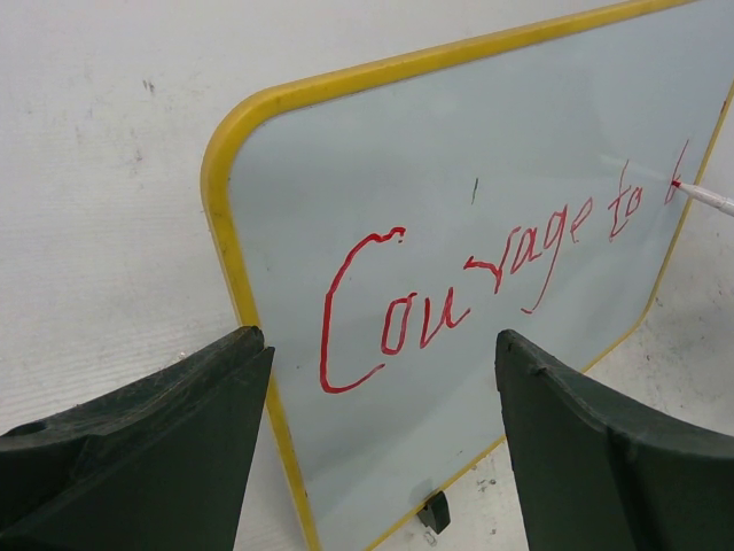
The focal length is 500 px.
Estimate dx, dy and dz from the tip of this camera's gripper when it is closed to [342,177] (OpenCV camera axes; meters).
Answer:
(-0.011, -0.049, 0.005)

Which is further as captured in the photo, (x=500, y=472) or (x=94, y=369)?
(x=500, y=472)

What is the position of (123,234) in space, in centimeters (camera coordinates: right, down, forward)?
(-16.3, -2.7, 34.1)

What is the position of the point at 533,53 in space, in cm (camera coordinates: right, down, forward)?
(6.1, -8.1, 17.9)

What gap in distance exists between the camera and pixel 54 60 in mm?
363

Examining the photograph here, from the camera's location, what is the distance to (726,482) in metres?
0.043

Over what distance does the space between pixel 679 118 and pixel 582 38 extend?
12.9 cm

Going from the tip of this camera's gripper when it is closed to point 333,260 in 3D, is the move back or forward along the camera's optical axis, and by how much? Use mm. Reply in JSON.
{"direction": "forward", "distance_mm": 20}

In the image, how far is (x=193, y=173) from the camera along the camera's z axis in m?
0.372

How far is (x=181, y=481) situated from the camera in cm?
9.4

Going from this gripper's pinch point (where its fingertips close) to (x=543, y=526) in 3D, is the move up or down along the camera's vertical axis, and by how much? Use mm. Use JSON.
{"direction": "down", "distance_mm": 32}

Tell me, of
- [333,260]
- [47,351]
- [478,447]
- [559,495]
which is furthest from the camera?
[478,447]

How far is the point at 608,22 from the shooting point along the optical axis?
0.197m

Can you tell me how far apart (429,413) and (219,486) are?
17.2cm

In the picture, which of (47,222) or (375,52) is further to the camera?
(375,52)

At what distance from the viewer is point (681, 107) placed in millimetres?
273

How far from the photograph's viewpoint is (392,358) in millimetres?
219

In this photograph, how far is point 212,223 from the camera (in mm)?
136

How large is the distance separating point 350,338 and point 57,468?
0.137 metres

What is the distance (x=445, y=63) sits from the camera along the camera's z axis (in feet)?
0.515

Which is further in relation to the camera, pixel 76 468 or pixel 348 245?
pixel 348 245

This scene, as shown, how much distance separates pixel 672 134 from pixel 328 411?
25.2 cm

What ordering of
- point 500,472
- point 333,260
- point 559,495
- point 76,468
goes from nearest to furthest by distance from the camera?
point 76,468 < point 559,495 < point 333,260 < point 500,472

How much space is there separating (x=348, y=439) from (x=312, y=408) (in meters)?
0.038

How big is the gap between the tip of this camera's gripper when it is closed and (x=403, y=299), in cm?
5.5

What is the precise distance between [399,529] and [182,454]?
0.285 metres

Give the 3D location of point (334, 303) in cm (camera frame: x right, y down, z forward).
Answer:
(-1.1, 1.0, 18.0)
